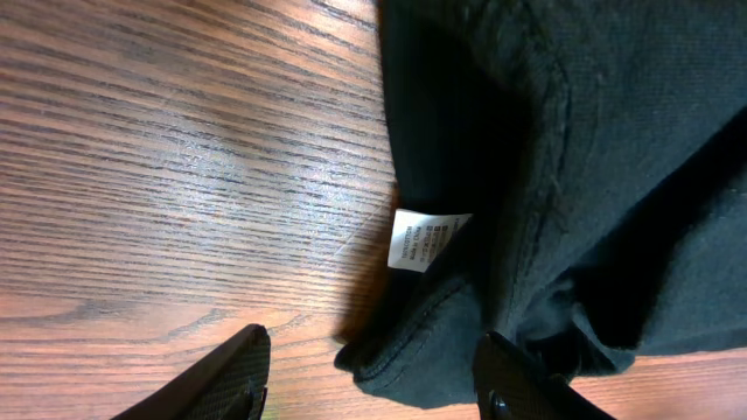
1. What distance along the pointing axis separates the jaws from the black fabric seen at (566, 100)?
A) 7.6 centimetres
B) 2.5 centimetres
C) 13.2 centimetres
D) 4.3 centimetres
B
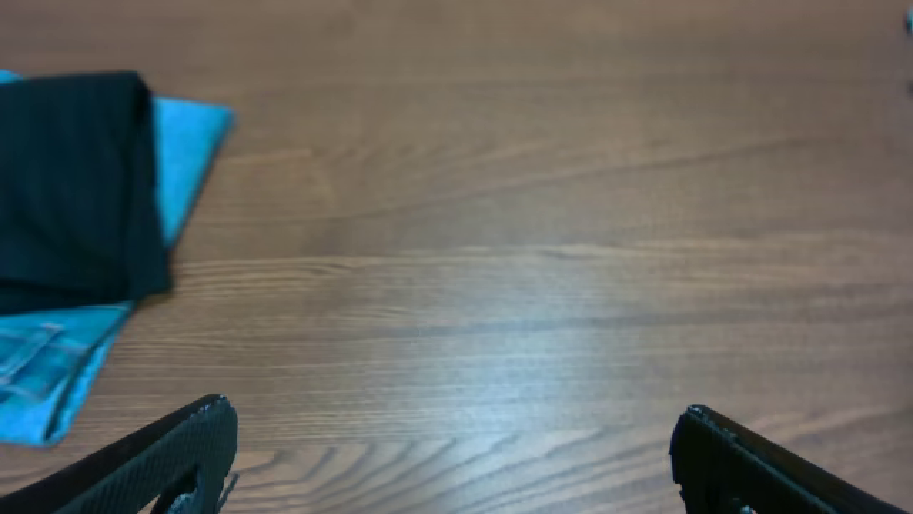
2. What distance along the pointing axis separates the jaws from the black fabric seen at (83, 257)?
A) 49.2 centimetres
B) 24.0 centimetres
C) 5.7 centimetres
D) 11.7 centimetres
B
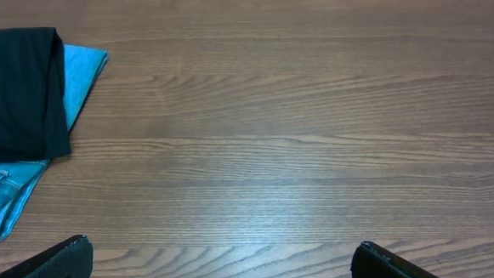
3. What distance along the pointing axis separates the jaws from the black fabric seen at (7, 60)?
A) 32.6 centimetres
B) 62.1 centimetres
A
